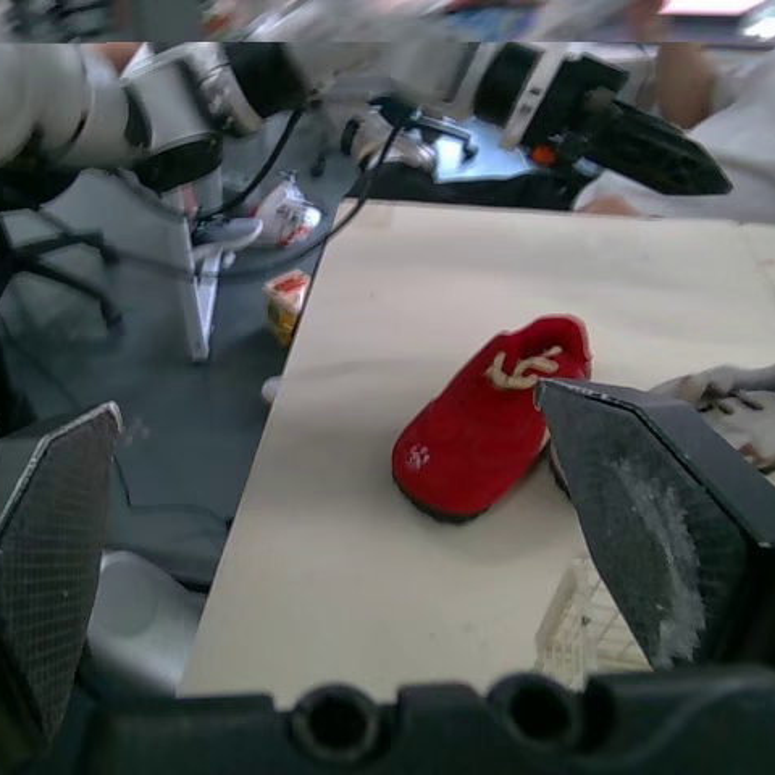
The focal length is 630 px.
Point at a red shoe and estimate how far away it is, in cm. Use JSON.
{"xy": [469, 448], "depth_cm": 36.4}
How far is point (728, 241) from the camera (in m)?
0.677
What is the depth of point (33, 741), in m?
0.069
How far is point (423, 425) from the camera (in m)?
0.381
